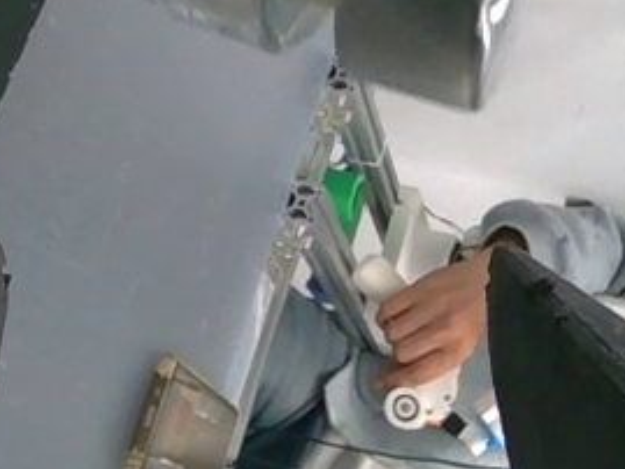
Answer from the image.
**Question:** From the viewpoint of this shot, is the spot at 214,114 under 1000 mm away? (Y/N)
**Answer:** Y

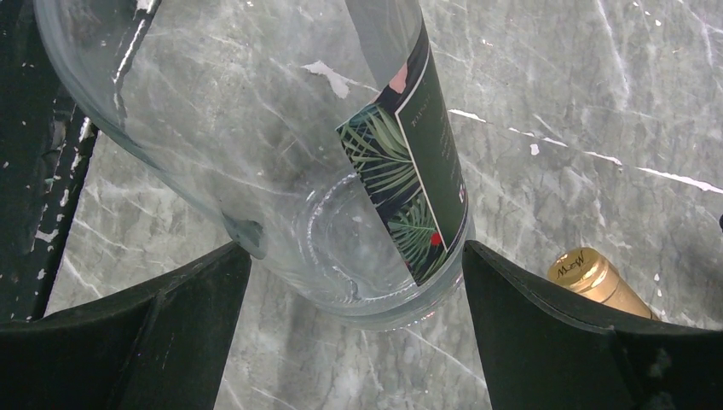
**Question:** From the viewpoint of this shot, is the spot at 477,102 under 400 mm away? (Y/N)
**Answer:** Y

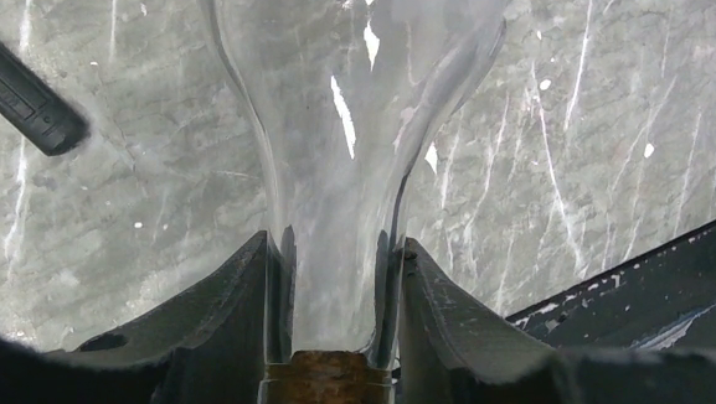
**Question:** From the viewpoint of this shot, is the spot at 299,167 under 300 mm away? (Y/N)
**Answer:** Y

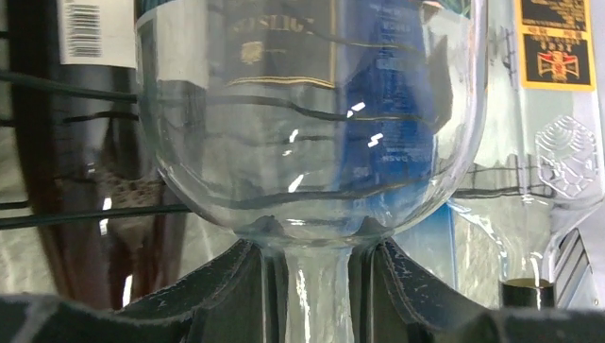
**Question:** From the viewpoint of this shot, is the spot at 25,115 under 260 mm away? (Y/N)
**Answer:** Y

